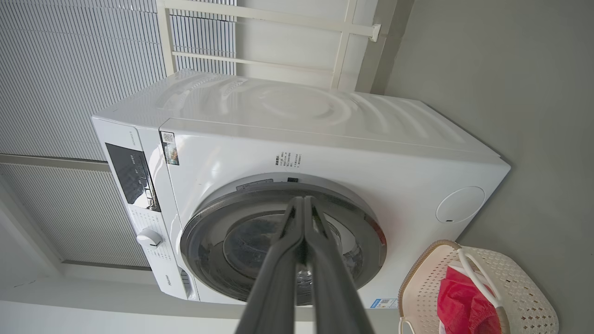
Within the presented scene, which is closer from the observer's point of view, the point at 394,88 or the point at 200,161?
the point at 200,161

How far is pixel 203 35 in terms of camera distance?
44.12 inches

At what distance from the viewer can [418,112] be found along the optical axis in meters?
0.689

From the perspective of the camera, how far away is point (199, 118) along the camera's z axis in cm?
44.7

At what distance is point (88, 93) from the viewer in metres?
1.184

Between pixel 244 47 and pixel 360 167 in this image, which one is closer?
pixel 360 167

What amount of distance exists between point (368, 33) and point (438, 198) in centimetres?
98.0

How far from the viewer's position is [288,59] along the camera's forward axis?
1.210 meters

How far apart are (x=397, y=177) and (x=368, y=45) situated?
3.304 ft

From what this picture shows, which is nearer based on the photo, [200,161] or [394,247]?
[200,161]

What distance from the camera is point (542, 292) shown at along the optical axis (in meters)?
0.361

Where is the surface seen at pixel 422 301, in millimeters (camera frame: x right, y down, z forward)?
(337, 306, 589)

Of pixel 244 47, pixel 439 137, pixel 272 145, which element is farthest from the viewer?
pixel 244 47

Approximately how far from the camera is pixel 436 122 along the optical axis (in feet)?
2.010

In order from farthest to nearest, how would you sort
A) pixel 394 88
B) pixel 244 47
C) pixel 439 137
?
1. pixel 244 47
2. pixel 394 88
3. pixel 439 137

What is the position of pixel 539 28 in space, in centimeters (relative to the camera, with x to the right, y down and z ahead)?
(49.0, -31.5, 41.7)

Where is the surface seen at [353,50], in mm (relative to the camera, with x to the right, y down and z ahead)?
(306, -707, 1179)

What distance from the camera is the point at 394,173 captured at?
44.9 centimetres

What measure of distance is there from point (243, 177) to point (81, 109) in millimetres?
1377

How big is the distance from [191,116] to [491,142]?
672 mm

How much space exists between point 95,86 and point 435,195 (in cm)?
161.1

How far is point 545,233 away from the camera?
1.294ft

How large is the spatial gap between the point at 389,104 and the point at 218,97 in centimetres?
52.4
